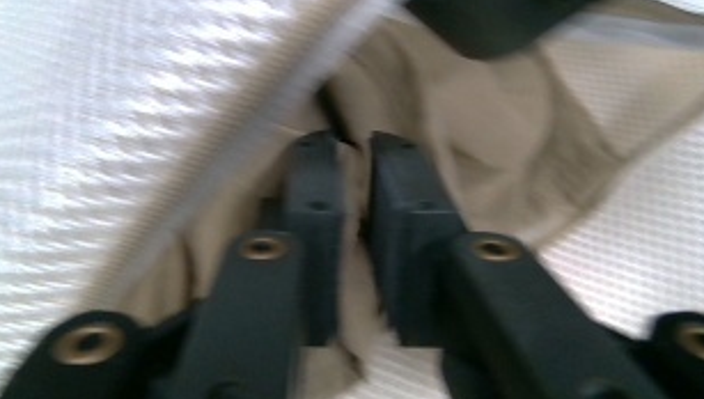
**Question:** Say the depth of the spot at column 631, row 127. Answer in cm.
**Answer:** ~23.1 centimetres

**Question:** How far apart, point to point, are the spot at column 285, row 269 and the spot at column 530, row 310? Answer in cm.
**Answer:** ~3.2 centimetres

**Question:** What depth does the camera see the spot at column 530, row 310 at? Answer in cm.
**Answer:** ~5.9 centimetres

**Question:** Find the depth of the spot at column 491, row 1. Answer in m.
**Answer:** ~0.071 metres

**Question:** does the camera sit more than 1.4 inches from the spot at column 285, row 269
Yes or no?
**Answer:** yes

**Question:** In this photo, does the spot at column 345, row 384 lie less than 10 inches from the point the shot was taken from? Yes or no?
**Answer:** yes

